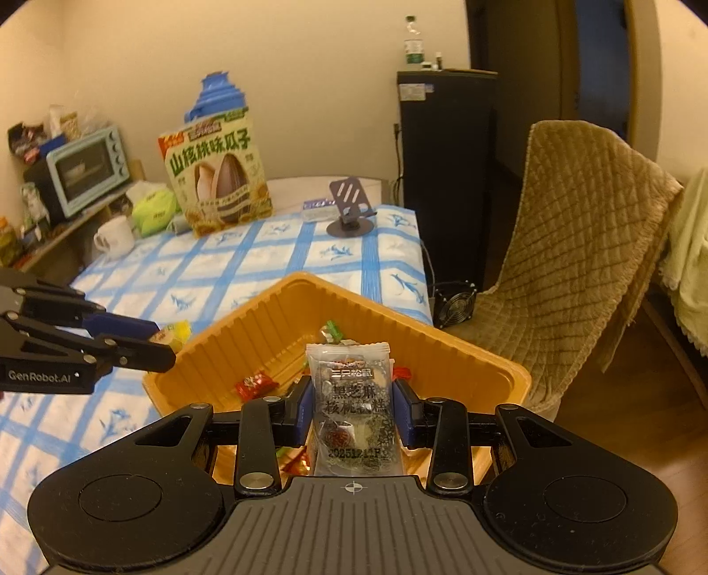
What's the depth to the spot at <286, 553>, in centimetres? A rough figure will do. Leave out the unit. 4
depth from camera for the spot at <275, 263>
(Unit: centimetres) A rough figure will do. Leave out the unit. 52
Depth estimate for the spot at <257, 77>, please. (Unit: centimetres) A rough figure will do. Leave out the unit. 101
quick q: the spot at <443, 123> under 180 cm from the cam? Yep
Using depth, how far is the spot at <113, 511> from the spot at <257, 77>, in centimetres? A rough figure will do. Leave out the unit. 138
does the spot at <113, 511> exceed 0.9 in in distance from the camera Yep
